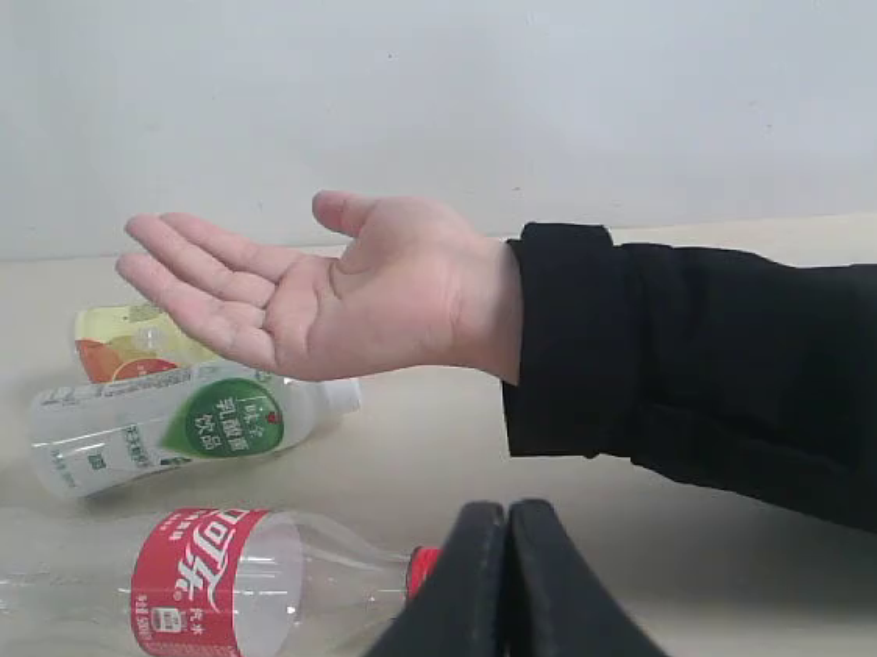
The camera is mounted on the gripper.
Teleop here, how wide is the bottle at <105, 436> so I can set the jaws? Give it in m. approximately 0.053 metres
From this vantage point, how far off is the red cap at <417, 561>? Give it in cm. approximately 31.5 centimetres
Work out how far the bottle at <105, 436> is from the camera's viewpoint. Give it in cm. approximately 41.4 centimetres
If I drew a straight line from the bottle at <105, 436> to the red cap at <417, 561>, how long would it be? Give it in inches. approximately 8.1 inches
